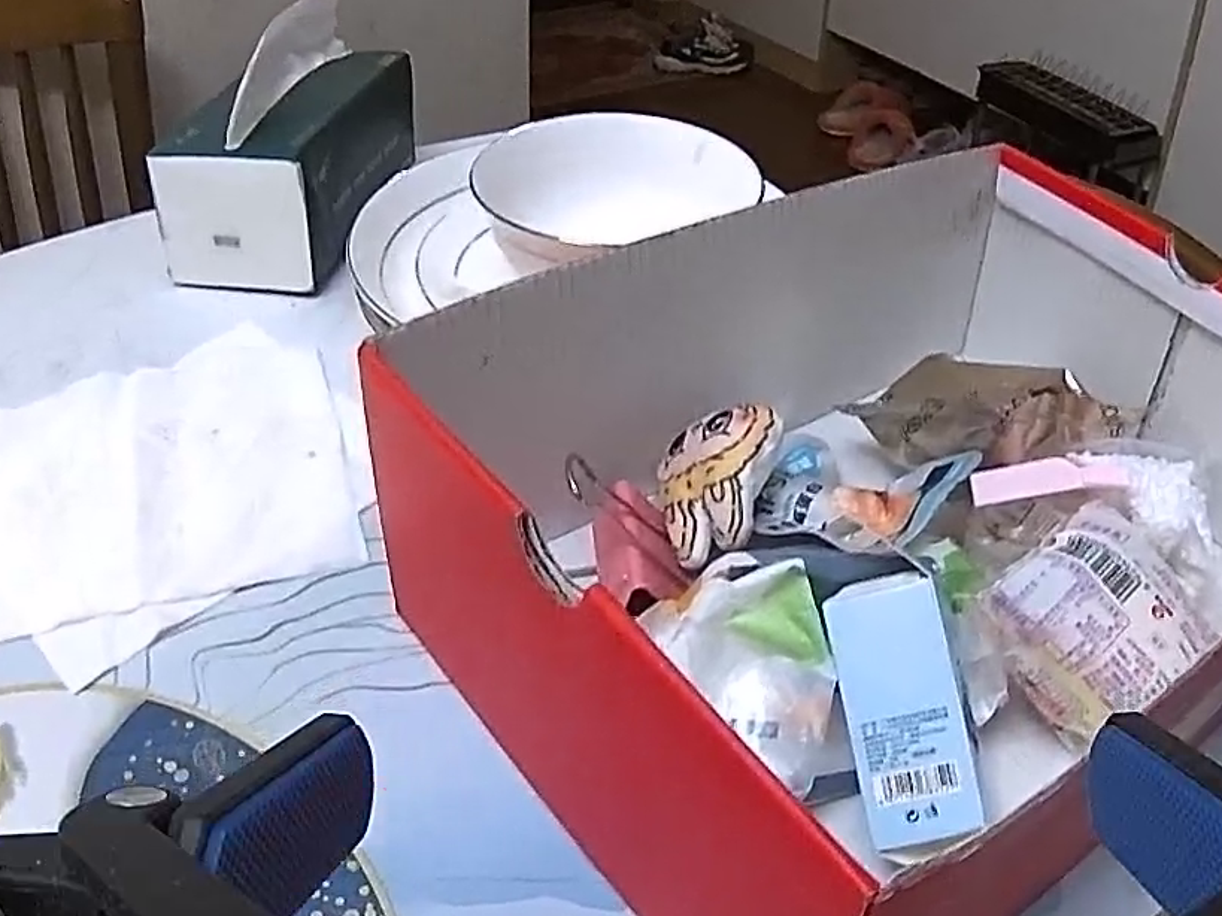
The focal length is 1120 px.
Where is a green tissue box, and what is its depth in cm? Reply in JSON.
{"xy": [284, 181], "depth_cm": 46.9}
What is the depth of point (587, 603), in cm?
23.5
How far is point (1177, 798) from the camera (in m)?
0.113
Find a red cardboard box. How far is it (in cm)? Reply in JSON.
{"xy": [597, 643], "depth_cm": 23.7}
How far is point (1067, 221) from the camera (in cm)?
42.7
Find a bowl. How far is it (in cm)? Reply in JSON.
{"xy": [612, 188], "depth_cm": 46.5}
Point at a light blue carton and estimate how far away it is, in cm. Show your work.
Position in the image: (903, 703)
Opposite edges: (846, 725), (964, 698)
Size in pixels = √((964 − 846)² + (725 − 698)²) = 121 px
Physical size ≈ 3.2 cm
Distance = focal length × physical size / size in pixels = 1120 × 3.2 / 121 = 29.6 cm
